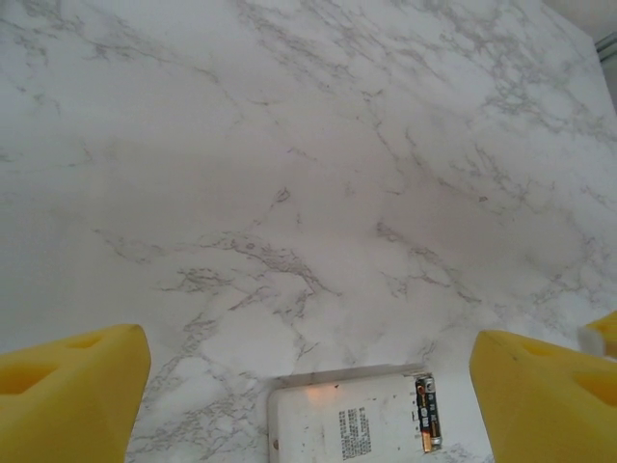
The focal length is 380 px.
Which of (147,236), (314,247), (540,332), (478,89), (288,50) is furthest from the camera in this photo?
(478,89)

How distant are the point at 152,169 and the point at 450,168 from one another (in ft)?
0.89

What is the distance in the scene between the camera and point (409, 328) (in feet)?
0.93

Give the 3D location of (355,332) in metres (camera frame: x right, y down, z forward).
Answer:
(0.033, 0.070, 0.259)

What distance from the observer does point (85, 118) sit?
20.9 cm

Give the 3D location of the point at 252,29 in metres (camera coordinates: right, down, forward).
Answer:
(-0.042, -0.154, 0.288)

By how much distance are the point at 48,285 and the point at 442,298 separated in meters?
0.27

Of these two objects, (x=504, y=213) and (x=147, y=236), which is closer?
(x=147, y=236)

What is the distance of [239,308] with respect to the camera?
8.79 inches

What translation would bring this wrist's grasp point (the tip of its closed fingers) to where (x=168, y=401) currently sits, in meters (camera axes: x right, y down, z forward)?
(-0.072, 0.058, 0.096)

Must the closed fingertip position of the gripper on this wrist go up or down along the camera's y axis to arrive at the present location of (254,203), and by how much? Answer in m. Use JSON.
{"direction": "up", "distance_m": 0.047}

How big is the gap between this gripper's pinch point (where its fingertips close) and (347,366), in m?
0.17

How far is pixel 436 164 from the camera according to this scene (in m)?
0.35

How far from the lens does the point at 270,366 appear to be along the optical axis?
22.3 centimetres

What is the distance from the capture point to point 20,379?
72 mm

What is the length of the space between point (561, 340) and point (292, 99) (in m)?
0.35

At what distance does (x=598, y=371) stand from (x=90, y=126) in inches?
9.42

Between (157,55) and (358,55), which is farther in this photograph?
(358,55)

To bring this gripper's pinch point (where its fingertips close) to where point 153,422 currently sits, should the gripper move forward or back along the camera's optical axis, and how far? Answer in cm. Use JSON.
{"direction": "forward", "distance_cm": 9.1}

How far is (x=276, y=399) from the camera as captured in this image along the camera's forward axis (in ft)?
0.68

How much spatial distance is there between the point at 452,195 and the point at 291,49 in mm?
194

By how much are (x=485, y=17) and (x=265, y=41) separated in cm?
36.3

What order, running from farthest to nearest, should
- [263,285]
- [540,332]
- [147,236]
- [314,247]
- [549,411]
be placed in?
[540,332]
[314,247]
[263,285]
[147,236]
[549,411]

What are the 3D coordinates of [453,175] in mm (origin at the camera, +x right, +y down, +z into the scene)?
(141, -53, 364)

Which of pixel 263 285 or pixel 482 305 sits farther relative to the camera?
pixel 482 305

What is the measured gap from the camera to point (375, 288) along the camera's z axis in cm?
27.8

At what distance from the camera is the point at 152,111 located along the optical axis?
23.0cm
